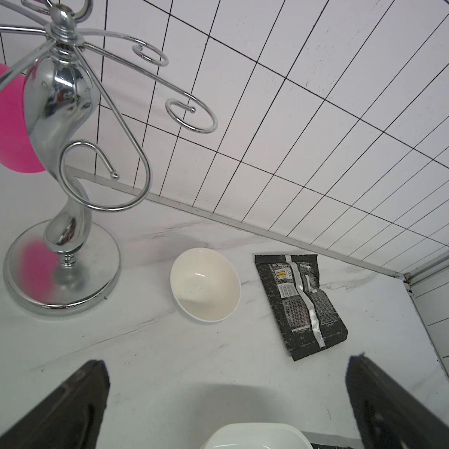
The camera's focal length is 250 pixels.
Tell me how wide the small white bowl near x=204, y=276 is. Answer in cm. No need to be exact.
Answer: That'd be about 11 cm.
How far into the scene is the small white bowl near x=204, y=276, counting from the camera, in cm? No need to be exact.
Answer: Roughly 45 cm.
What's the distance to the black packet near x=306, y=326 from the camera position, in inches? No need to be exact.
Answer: 19 in from the camera.
